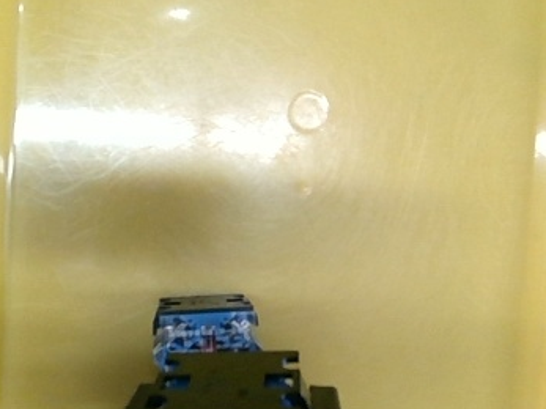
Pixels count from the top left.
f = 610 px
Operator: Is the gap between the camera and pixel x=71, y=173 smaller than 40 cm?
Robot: Yes
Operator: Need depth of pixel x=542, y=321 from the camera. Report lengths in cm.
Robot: 25.8 cm
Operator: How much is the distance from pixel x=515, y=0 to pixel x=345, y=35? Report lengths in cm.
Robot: 7.6 cm
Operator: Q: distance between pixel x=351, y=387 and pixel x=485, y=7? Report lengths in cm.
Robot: 16.4 cm
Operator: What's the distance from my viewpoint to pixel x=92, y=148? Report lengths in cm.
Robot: 22.0 cm
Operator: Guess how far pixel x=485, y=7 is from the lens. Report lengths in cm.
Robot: 24.7 cm
